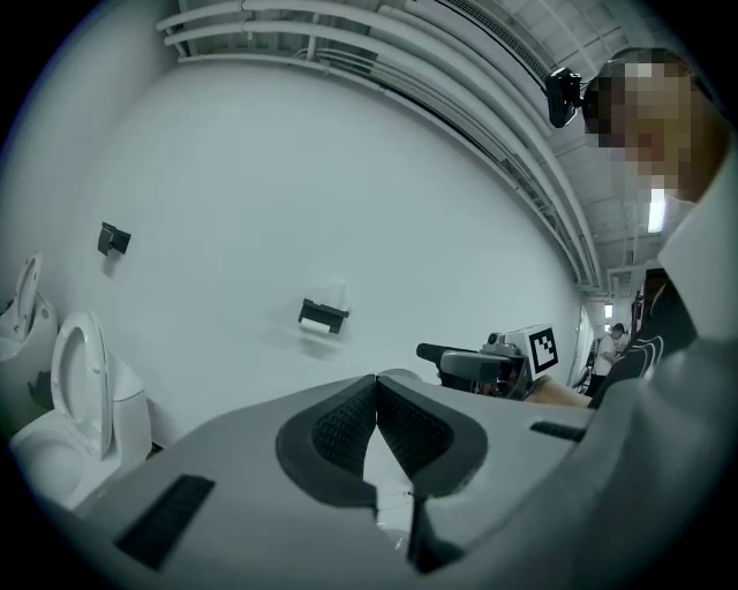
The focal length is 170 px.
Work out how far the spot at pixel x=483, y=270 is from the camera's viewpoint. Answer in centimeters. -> About 102 cm.
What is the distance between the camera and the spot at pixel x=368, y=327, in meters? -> About 0.75 m.
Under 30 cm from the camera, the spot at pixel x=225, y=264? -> No.
